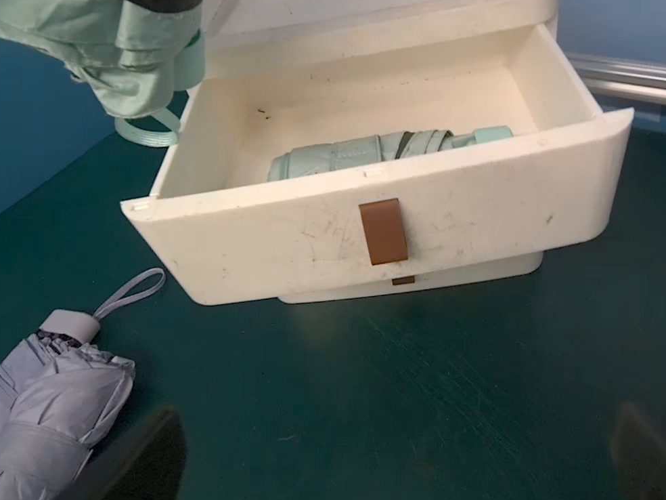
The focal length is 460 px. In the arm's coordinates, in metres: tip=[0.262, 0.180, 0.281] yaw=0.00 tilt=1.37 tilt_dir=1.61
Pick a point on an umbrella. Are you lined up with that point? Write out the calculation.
Umbrella: pixel (59, 375)
Where the gripper would land, going straight down: below the image
Offset right in the image ≈ -0.311 m
Offset up in the image ≈ 0.159 m
Image right, in the arm's axes = (cos(yaw), sin(yaw)) = (cos(0.00), sin(0.00)) = (1.000, 0.000)
Image up, in the arm's axes = (-sin(yaw), cos(yaw)) = (0.000, 1.000)
Move = offset right · image right + offset up · image up = -0.311 · (1.000, 0.000) + 0.159 · (0.000, 1.000) = (-0.311, 0.159) m
New position = tip + move = (0.262, 0.180) + (-0.311, 0.159) = (-0.049, 0.339) m
Distance to move = √((-0.311)² + 0.159²) = 0.349 m
Lined up (within 0.02 m)? 0.349 ≥ 0.02, so no
